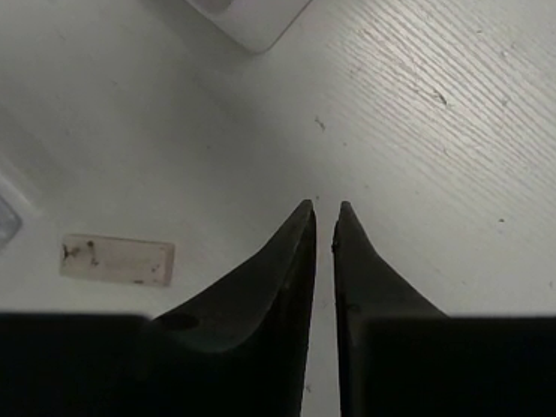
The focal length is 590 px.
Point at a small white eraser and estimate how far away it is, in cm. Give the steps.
Position in the image: (89, 255)
Opposite edges: (62, 254), (173, 266)
Span in the image = sqrt((173 - 62)**2 + (266 - 254)**2) = 112 px
Actual span ~ 5.7 cm
Distance = focal length * actual span / span in the image = 590 * 5.7 / 112 = 30.0 cm
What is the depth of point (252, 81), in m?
0.298
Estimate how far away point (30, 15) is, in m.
0.309
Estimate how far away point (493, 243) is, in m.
0.285
